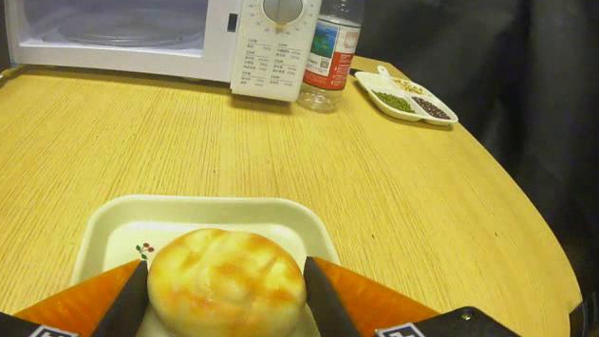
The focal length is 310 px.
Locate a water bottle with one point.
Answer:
(334, 32)

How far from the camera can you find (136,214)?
0.180m

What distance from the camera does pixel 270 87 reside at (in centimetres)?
34.0

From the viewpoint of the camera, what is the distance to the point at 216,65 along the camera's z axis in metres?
0.329

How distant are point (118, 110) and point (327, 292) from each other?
0.942ft

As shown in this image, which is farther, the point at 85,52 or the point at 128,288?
the point at 85,52

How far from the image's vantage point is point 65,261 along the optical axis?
14.3 centimetres

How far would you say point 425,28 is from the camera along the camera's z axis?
65.5 cm

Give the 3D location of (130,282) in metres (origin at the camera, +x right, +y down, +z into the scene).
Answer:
(-0.070, 0.059, 0.113)

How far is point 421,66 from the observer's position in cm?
72.1

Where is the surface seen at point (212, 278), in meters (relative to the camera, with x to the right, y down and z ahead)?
(-0.034, 0.053, 0.119)

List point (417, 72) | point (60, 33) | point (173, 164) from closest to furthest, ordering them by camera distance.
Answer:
point (173, 164)
point (60, 33)
point (417, 72)

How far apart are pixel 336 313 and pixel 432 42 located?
777 mm

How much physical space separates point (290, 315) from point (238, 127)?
233mm

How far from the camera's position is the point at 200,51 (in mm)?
326

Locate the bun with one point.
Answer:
[226, 301]

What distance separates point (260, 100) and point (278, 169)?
140 millimetres

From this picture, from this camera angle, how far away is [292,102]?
0.391 meters

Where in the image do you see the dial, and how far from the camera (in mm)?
(283, 5), 267 mm

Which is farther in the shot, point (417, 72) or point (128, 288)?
point (417, 72)
